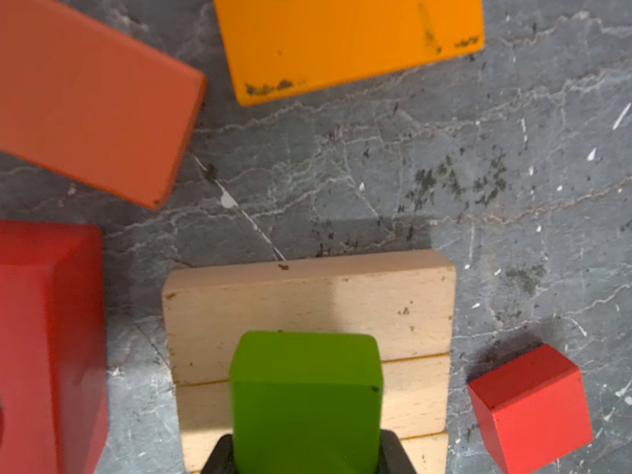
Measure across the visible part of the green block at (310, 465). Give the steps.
True span ≈ 2.8 cm
Opposite edges: (236, 463), (375, 468)
Apparent span = √((375 - 236)² + (468 - 463)²) = 139 px
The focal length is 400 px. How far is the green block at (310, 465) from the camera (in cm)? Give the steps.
Distance from the camera = focal length × true span / apparent span = 400 × 2.8 / 139 = 8.1 cm
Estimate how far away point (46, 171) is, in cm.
9.5
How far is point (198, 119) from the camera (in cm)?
9.7
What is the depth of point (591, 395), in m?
0.144
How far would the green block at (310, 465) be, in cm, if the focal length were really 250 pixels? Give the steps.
Distance from the camera = focal length × true span / apparent span = 250 × 2.8 / 139 = 5.0 cm
